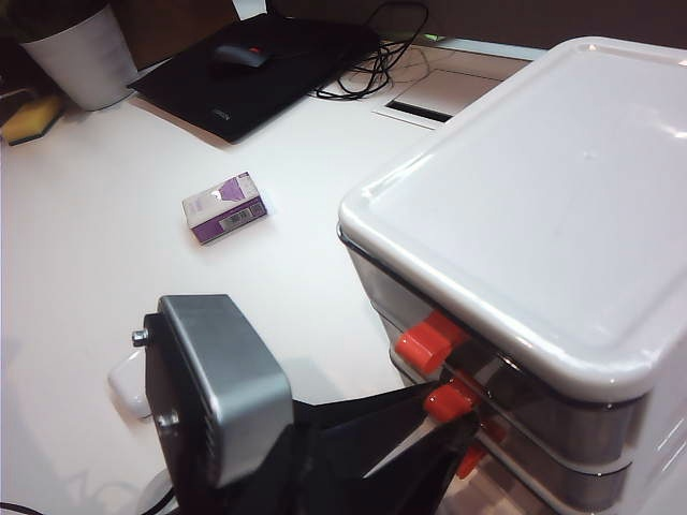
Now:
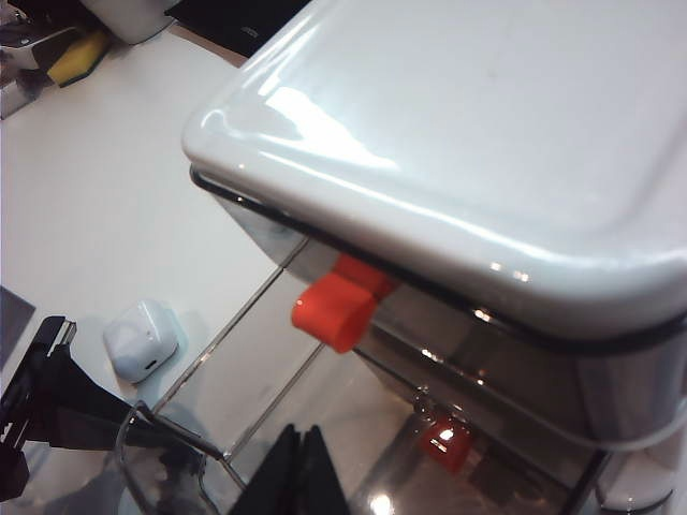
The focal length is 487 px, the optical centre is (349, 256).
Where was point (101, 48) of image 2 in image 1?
[55, 111]
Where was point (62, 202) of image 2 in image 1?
[31, 257]
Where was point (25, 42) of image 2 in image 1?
out of view
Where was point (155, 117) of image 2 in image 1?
[125, 182]
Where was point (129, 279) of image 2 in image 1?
[119, 329]
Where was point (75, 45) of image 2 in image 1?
[28, 106]
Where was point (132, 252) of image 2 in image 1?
[118, 305]
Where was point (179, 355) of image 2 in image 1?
hidden
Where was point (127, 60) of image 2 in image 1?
[84, 125]
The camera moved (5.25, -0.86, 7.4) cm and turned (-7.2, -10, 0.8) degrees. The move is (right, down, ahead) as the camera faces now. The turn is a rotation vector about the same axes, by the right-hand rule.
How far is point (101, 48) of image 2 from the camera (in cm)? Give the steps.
In image 1: (55, 111)
Lens distortion: small
Corrected for the turn = (55, 111) rotated by (7.2, 10, -0.8) degrees = (149, 61)
Parallax in x = 149 - 101 = 48 px
Pixels from centre = 149 - 349 = -200 px
Depth = (focal length × move right - pixels from centre × move ahead) / parallax = (487 × 5.25 - (-200) × 7.4) / 48 = (2556.75 - (-1480)) / 48 = 4036.75 / 48 = 84.1 cm
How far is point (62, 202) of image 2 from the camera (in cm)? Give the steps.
In image 1: (31, 257)
Lens distortion: small
Corrected for the turn = (31, 257) rotated by (7.2, 10, -0.8) degrees = (139, 202)
Parallax in x = 139 - 62 = 77 px
Pixels from centre = 139 - 349 = -210 px
Depth = (focal length × move right - pixels from centre × move ahead) / parallax = (487 × 5.25 - (-210) × 7.4) / 77 = (2556.75 - (-1554)) / 77 = 4110.75 / 77 = 53.4 cm
